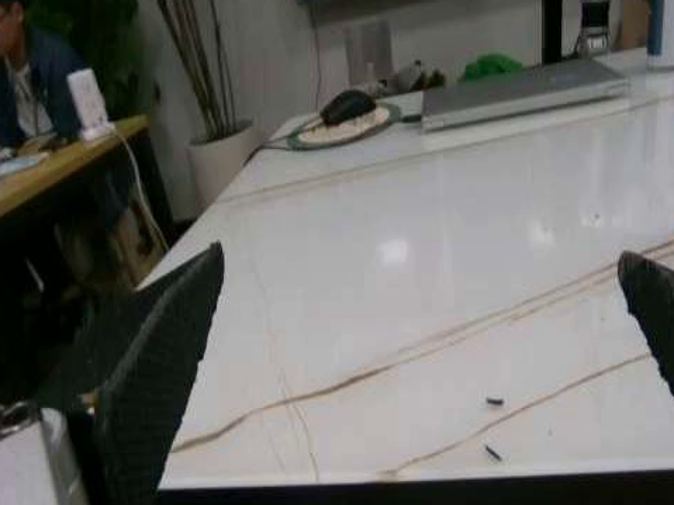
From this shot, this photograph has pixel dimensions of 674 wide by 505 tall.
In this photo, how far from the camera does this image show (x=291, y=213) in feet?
1.914

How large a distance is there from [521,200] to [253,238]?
30.7 centimetres

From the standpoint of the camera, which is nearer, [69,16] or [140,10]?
[69,16]

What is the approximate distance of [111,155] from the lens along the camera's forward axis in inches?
61.99

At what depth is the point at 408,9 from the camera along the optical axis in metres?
2.430

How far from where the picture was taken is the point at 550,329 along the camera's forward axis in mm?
309

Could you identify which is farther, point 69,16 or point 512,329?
point 69,16

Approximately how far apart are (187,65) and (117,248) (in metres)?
0.784

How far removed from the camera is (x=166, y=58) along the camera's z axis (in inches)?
110.62

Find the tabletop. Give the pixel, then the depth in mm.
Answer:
[488, 266], 389 mm

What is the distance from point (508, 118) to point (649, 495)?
0.520 m

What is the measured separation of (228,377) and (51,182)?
1.177 metres

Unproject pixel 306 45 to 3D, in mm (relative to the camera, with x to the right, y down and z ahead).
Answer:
(-169, -870, 2570)

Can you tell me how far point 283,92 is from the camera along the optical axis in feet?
8.778

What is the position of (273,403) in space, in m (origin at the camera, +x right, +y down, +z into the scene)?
(-0.044, 0.080, 0.326)

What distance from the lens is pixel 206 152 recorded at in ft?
7.879

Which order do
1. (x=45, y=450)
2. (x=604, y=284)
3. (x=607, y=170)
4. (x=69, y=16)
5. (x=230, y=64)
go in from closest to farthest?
(x=45, y=450) → (x=604, y=284) → (x=607, y=170) → (x=69, y=16) → (x=230, y=64)

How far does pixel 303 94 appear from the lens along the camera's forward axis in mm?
2656
